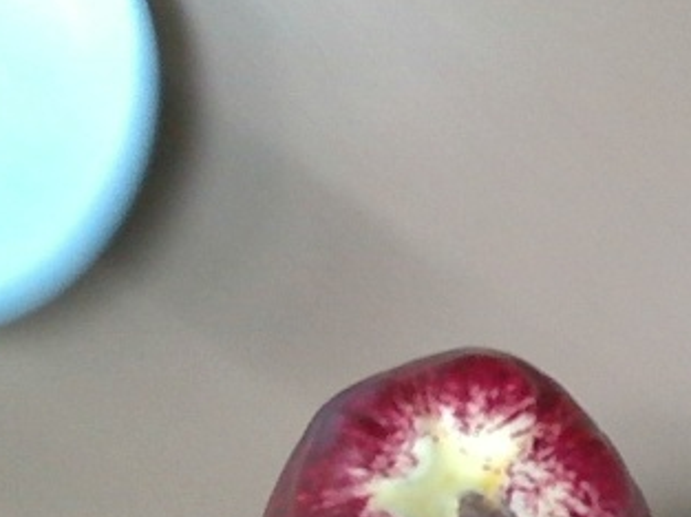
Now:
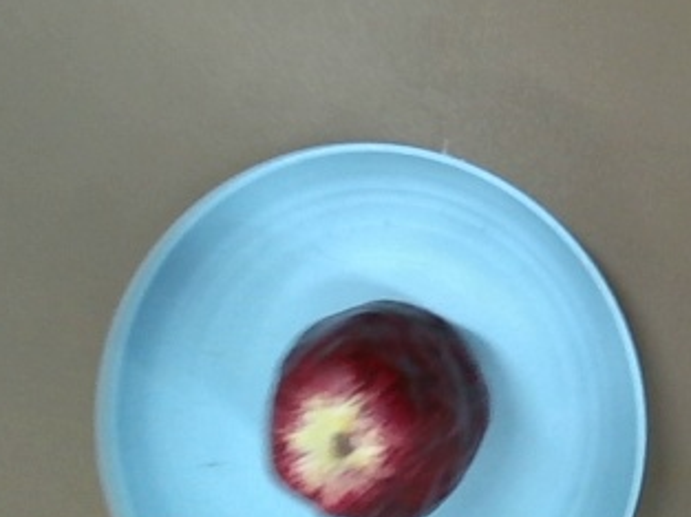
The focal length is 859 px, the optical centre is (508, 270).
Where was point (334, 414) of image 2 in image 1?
out of view
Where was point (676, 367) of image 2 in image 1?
[190, 33]
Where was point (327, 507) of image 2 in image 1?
out of view
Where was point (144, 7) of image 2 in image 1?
out of view
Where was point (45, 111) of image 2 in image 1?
out of view
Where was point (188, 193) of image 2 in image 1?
out of view
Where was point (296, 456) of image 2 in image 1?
out of view
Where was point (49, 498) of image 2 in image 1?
out of view
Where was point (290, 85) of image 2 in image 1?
out of view
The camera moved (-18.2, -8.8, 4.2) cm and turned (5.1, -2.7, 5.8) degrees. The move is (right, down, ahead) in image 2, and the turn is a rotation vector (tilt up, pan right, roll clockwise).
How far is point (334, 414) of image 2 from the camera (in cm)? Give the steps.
Same point in image 1: out of view, so can't triangulate
Depth ≈ 24.1 cm
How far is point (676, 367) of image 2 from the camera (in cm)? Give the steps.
Same point in image 1: (190, 33)
Lens distortion: small
With the camera's turn undone = (190, 33) rotated by (-5.1, 2.7, -5.8) degrees = (223, 146)
Shift in x = 223 − 676 = -453 px
Pixels from centre = 223 − 508 = -285 px
Depth = (focal length × move right − pixels from centre × move ahead) / shift = (859 × (-18.2) − (-285) × 4.2) / (-453) = (-15633.8 − (-1197)) / (-453) = -14436.8 / (-453) = 31.9 cm
